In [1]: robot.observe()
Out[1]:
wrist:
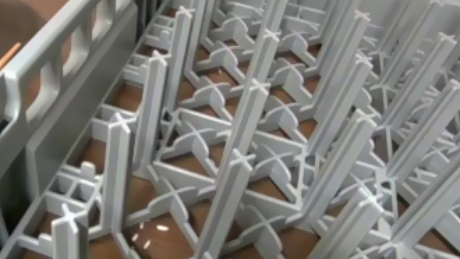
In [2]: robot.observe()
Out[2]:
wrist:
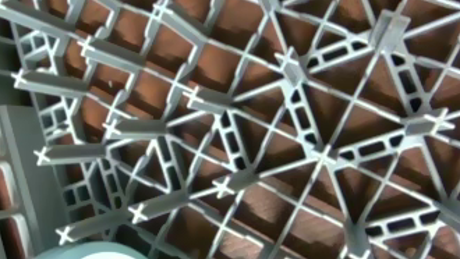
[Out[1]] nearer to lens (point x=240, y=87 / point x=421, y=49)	Point x=240, y=87.
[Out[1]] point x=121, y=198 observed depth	22 centimetres.
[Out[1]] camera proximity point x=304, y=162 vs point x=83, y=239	Point x=83, y=239.
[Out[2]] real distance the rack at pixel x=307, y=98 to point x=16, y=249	23 centimetres.
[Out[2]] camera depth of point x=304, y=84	32 centimetres.
